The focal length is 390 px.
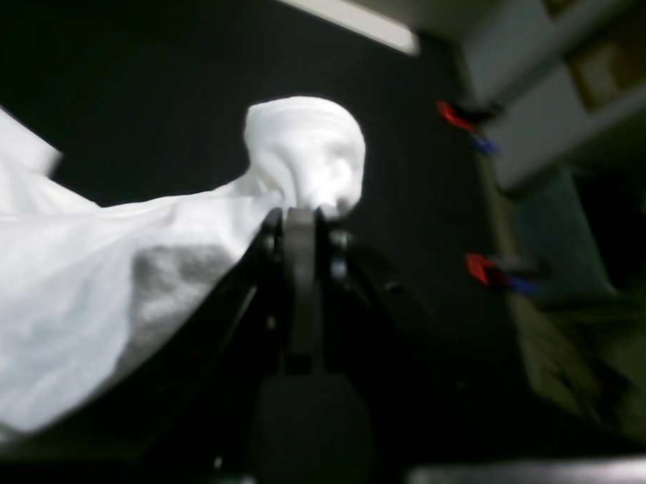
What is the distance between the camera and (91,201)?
12.20 inches

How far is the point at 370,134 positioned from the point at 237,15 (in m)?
0.221

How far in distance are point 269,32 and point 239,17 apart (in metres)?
0.041

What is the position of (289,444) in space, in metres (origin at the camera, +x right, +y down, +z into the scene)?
(-0.029, 0.171, 0.325)

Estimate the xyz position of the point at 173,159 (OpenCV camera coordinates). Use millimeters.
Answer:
(-141, -78, 362)

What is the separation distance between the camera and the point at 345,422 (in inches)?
14.02

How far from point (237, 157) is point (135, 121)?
100 millimetres

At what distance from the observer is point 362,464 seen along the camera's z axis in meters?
0.349

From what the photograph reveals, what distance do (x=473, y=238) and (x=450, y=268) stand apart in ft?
0.249

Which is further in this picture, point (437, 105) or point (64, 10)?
point (437, 105)

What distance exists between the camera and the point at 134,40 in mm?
387

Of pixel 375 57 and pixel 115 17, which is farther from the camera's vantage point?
pixel 375 57

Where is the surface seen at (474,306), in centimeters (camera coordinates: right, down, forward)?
(19.1, 8.1, 49.8)

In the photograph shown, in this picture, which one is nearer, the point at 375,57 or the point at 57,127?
the point at 57,127

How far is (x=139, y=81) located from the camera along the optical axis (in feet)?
1.225

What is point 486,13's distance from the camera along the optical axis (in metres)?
0.635

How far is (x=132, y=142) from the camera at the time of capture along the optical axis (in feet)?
1.140

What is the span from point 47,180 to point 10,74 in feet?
0.342

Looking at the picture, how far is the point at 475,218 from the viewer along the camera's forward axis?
1.861 ft

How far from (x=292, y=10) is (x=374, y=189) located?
27.7 centimetres

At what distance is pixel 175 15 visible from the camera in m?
0.423
